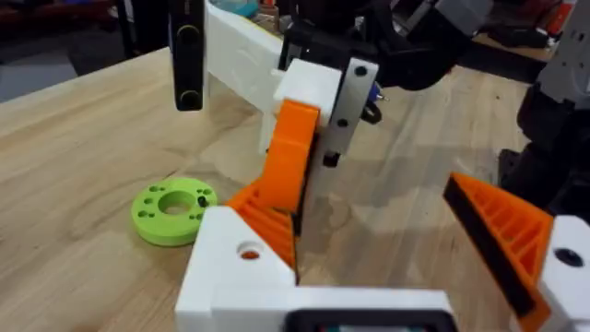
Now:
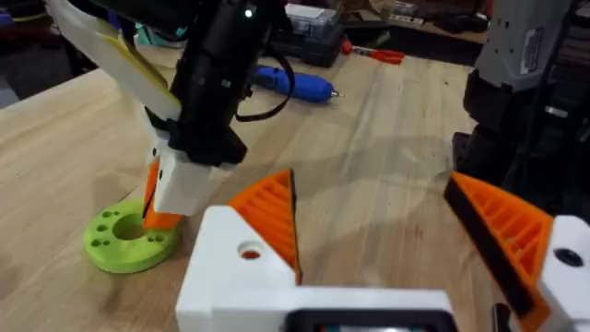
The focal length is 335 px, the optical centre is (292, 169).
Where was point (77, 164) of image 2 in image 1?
[130, 139]
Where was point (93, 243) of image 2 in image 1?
[140, 214]
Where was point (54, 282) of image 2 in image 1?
[102, 245]
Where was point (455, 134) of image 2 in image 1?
[503, 150]
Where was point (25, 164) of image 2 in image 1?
[84, 134]
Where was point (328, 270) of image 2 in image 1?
[358, 270]
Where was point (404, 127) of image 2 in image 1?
[448, 138]
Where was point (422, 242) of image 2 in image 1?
[457, 255]
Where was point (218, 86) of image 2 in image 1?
moved
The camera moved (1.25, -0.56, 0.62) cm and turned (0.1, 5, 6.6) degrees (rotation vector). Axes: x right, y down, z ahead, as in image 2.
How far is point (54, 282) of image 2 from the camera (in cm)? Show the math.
In image 1: (102, 245)
Lens distortion: small
With the camera's turn undone = (102, 245) rotated by (-0.1, -5, -6.6) degrees = (72, 274)
Parallax in x = 72 - 54 = 18 px
Pixels from centre = 72 - 292 = -220 px
Depth = (focal length * move right - pixels from centre * move ahead) / parallax = (335 * 1.25 - (-220) * 0.62) / 18 = (418.75 - (-136.4)) / 18 = 555.15 / 18 = 30.8 cm
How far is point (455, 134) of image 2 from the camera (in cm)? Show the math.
In image 1: (503, 150)
Lens distortion: small
With the camera's turn undone = (503, 150) rotated by (-0.1, -5, -6.6) degrees = (461, 130)
Parallax in x = 461 - 455 = 6 px, too small to triangulate
Estimated depth ~ 56.3 cm
